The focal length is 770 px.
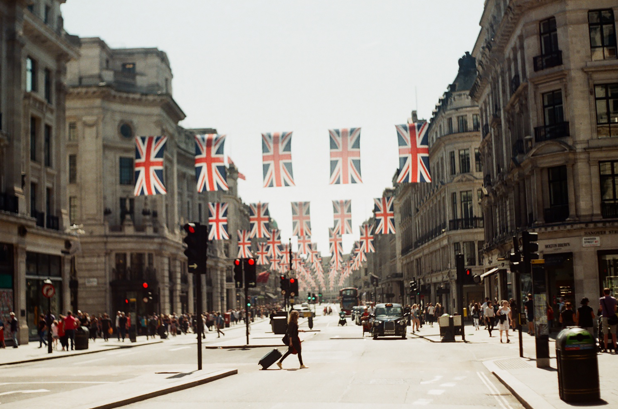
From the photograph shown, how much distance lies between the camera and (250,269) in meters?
35.2

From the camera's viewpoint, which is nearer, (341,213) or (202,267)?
(202,267)

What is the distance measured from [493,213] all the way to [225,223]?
22156 millimetres

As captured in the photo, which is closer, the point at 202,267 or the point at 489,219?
the point at 202,267

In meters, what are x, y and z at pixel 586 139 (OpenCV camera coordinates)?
(12.92, -3.03, 35.98)

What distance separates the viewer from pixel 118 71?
6778cm

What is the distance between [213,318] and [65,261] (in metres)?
21.2

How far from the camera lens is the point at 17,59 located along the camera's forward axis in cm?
4300

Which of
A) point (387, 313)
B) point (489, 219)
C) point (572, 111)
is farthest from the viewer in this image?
point (489, 219)

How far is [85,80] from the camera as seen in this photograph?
65.4 m

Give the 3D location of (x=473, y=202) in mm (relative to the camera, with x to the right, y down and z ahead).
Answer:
(14797, -189, 69660)

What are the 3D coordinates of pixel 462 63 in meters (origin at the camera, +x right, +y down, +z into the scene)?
(14.56, -13.40, 73.47)

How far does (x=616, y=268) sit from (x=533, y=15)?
12987 millimetres

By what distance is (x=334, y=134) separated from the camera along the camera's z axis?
35.4 metres

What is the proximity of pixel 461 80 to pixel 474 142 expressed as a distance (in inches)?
249

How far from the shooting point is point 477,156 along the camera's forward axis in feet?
230

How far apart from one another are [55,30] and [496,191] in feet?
97.0

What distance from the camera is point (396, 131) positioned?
117 ft

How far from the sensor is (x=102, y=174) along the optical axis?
6401 centimetres

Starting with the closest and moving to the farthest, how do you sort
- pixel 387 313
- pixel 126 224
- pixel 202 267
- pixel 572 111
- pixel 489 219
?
1. pixel 202 267
2. pixel 572 111
3. pixel 387 313
4. pixel 489 219
5. pixel 126 224

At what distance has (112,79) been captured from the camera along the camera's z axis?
6654 cm

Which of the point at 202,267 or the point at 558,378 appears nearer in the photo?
the point at 558,378

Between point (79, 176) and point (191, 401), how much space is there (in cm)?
5261
